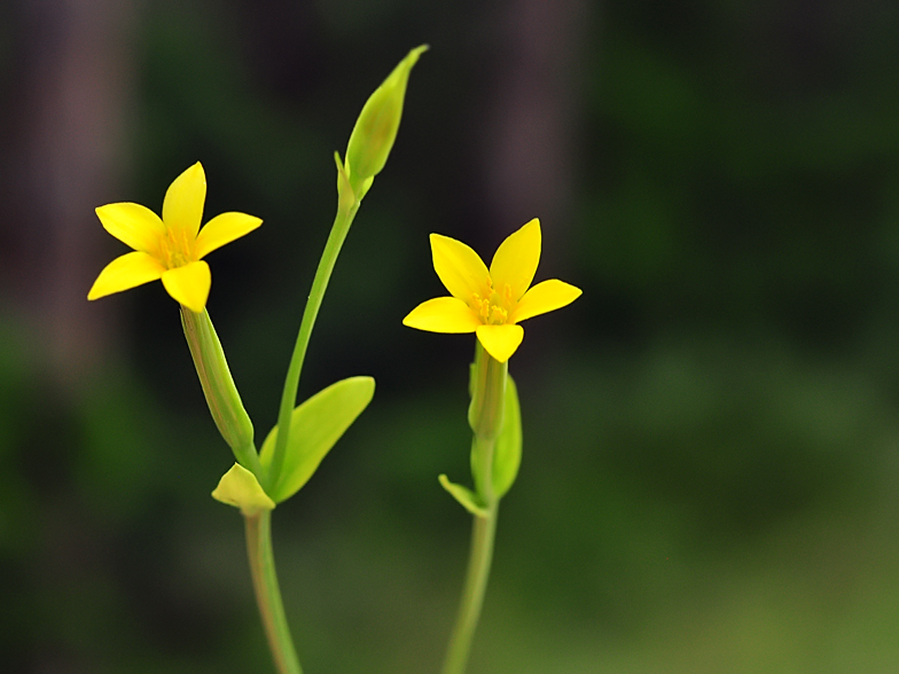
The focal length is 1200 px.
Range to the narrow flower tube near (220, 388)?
Approximately 8.2 cm.
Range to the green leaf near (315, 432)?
Approximately 8.8 cm.
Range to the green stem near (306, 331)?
Approximately 8.0 cm.
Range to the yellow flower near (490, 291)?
Approximately 8.4 cm.
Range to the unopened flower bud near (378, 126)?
Approximately 7.9 cm.
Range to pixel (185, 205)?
Approximately 8.0 cm.
